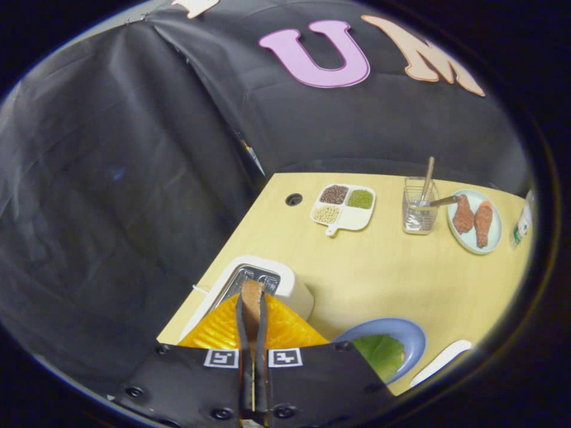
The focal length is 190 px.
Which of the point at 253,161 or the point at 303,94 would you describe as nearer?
the point at 303,94

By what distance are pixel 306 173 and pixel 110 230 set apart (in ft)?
2.22

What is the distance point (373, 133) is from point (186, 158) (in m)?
0.63

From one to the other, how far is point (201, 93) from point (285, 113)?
0.34 metres

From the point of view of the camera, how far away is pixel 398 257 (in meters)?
0.36

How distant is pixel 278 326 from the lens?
93 millimetres

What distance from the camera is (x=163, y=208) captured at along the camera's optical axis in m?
0.52

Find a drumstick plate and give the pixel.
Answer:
(475, 221)

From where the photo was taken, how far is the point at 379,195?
0.50 meters

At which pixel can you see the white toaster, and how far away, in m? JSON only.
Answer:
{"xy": [294, 286], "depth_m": 0.227}

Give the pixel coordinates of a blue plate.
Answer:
(406, 333)

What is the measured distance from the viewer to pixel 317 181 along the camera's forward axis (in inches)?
24.73

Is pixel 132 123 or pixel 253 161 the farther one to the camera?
pixel 253 161

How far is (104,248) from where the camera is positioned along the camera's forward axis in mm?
370

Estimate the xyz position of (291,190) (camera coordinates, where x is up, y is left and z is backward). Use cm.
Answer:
(8.9, -2.0, -64.2)

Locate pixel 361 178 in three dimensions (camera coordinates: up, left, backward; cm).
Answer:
(12.6, -24.1, -57.0)

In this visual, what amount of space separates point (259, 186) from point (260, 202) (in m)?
0.22

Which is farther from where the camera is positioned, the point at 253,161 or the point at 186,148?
the point at 253,161

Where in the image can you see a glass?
(419,211)

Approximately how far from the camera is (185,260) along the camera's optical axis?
586 millimetres

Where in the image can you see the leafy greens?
[379,352]

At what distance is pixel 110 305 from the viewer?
357mm

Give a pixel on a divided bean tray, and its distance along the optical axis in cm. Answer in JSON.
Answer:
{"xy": [343, 207], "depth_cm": 48.5}
